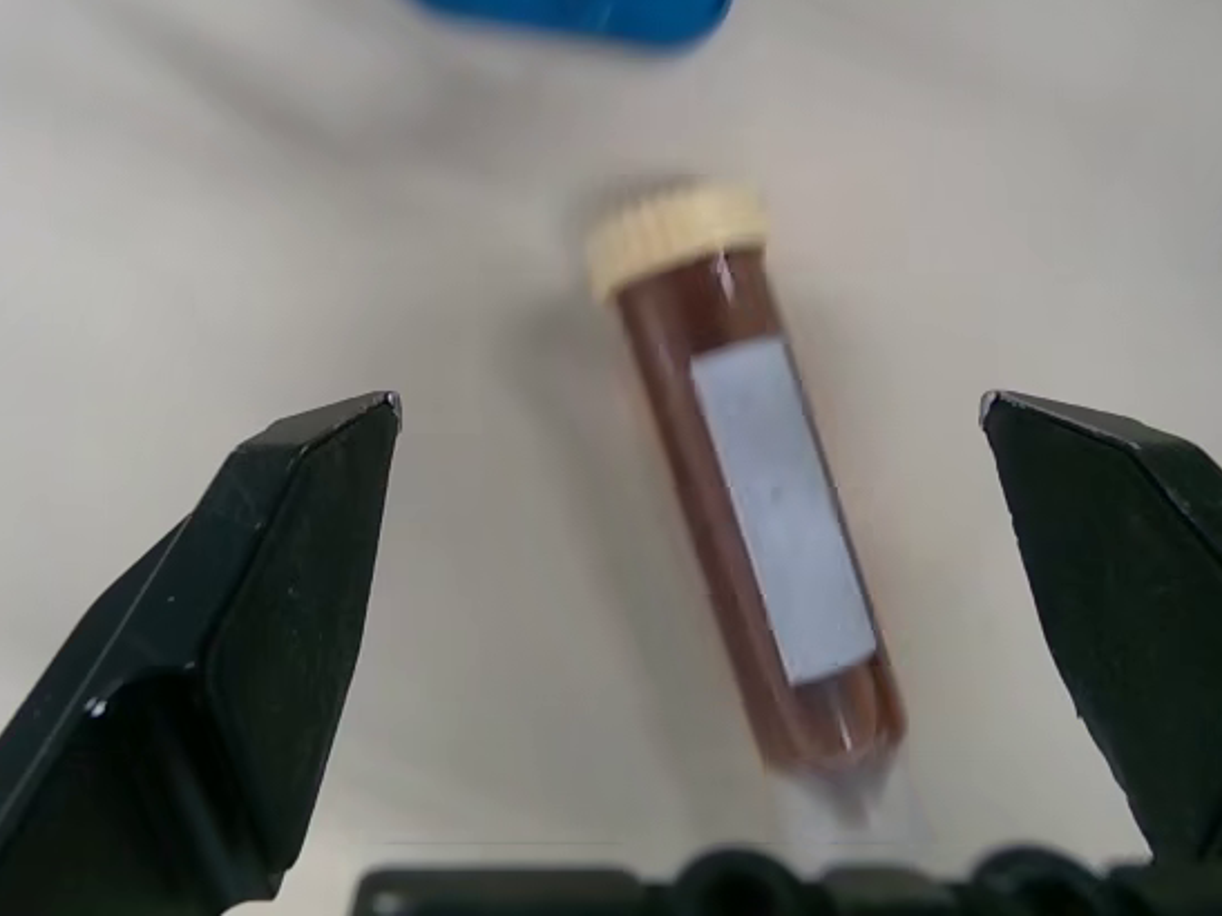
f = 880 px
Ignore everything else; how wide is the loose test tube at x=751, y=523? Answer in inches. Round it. It measures about 1 inch.
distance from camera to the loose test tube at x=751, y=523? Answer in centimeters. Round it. 15 centimeters or so.
